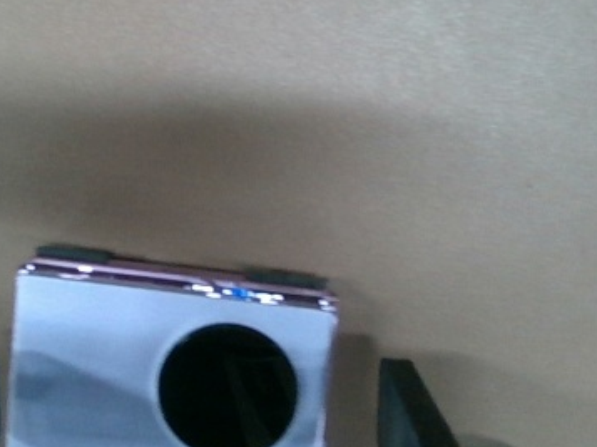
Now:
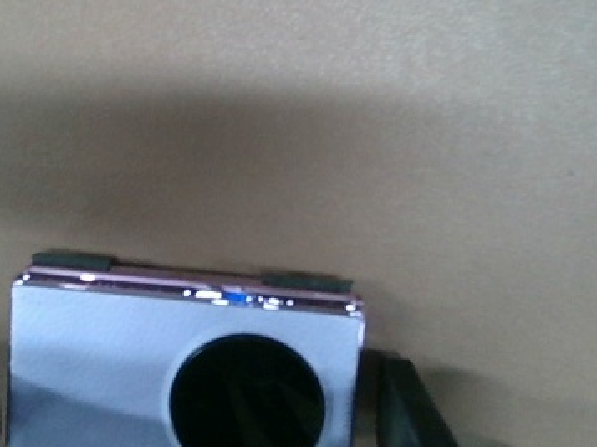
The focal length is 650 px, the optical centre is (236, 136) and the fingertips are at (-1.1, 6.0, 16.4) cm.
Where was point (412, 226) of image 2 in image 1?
[384, 230]
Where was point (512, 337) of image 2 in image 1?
[476, 333]
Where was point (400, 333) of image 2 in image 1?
[372, 327]
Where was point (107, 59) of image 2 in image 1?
[109, 70]
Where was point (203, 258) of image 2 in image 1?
[192, 255]
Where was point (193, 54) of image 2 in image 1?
[187, 68]
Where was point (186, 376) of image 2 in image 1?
[174, 361]
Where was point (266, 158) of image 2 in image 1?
[253, 164]
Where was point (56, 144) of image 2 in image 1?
[60, 147]
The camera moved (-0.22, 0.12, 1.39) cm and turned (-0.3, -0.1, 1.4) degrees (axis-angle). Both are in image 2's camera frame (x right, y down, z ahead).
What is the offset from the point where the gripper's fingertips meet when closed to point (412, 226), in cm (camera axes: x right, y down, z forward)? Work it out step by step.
Same point in image 1: (384, 230)
Lens distortion: small
Corrected for the turn = (384, 230) rotated by (0.3, 0.1, -1.4) degrees = (387, 223)
Parallax in x = 387 - 412 = -25 px
Pixels from centre = 387 - 236 = 151 px
Depth = (focal length * move right - pixels from centre * move ahead) / parallax = (650 * (-0.22) - 151 * 1.39) / (-25) = (-143 - 209.89) / (-25) = -352.89 / (-25) = 14.1 cm
Right of the camera = (x - centre x) * depth / focal length = (412 - 236) * 14.1 / 650 = 3.8 cm
Down from the camera = (y - centre y) * depth / focal length = (226 - 136) * 14.1 / 650 = 2.0 cm
Offset = (right, down, depth) - fingertips = (3.8, 2.0, 14.1) - (-1.1, 6.0, 16.4) = (4.9, -4.0, -2.3) cm
Between the fingers? no
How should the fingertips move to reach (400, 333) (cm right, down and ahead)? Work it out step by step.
Same point in image 1: (372, 327)
Lens distortion: small
Corrected for the turn = (372, 327) rotated by (0.3, 0.1, -1.4) degrees = (378, 320)
Parallax in x = 378 - 400 = -22 px
Pixels from centre = 378 - 236 = 142 px
Depth = (focal length * move right - pixels from centre * move ahead) / parallax = (650 * (-0.22) - 142 * 1.39) / (-22) = (-143 - 197.38) / (-22) = -340.38 / (-22) = 15.5 cm
Right of the camera = (x - centre x) * depth / focal length = (400 - 236) * 15.5 / 650 = 3.9 cm
Down from the camera = (y - centre y) * depth / focal length = (333 - 136) * 15.5 / 650 = 4.7 cm
Offset = (right, down, depth) - fingertips = (3.9, 4.7, 15.5) - (-1.1, 6.0, 16.4) = (5.0, -1.3, -0.9) cm
Between the fingers? no
